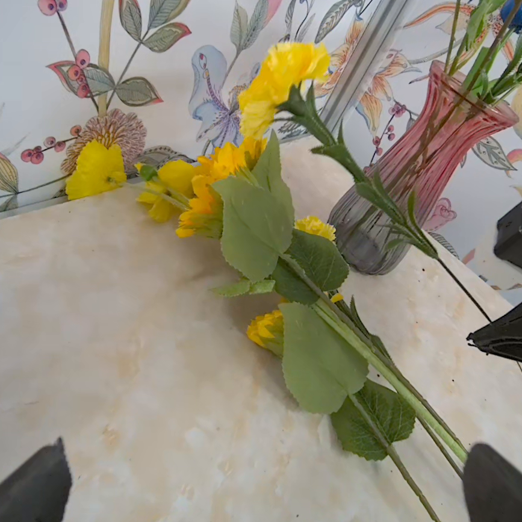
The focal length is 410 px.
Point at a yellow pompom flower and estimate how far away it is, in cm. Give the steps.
Pixel: (98, 175)
Endpoints: (73, 172), (123, 162)
Size in the image = sqrt((123 - 73)^2 + (172 - 162)^2) = 51 px
True size ≈ 4.7 cm
Distance from the camera = focal length * true size / size in the image = 410 * 4.7 / 51 = 37.8 cm
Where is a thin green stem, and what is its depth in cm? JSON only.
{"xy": [379, 436], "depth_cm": 30.8}
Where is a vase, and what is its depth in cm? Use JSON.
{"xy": [419, 162], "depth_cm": 42.2}
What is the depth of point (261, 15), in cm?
44.0
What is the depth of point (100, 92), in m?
0.347
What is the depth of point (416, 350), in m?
0.440
